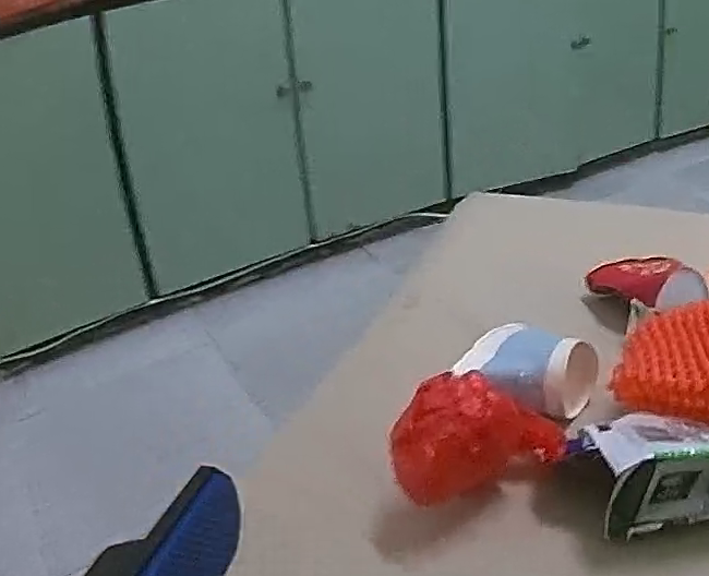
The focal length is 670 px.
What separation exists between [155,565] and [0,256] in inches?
58.65

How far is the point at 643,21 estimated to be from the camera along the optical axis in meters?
1.97

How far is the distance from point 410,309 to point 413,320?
0.01 metres

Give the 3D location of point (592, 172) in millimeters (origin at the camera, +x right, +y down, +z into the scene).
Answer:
(797, -393, 2134)

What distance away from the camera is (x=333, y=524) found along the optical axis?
0.36 m

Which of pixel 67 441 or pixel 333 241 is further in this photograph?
pixel 333 241

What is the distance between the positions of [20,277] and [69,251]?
0.441ft

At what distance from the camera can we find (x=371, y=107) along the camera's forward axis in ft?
5.49

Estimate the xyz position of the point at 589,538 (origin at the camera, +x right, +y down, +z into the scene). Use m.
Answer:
(0.119, 0.134, 0.321)

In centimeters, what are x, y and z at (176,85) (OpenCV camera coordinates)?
(-41.6, -44.3, 142.3)

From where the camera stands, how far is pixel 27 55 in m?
1.23

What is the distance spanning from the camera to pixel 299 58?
1533mm

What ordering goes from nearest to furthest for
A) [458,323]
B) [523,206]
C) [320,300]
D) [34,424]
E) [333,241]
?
[458,323] < [523,206] < [34,424] < [320,300] < [333,241]

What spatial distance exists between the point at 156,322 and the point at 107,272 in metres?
0.18

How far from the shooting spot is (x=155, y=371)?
1425mm

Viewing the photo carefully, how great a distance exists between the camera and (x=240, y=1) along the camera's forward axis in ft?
4.63

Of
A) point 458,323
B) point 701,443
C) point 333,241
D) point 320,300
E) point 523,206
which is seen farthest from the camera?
point 333,241

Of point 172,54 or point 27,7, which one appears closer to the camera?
point 27,7

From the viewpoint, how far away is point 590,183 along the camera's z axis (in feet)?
6.74

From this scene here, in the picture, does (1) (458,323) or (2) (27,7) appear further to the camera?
(2) (27,7)

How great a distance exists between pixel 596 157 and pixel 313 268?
1.06m

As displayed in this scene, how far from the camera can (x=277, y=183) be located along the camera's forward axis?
1.64 metres

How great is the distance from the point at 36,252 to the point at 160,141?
1.254 feet
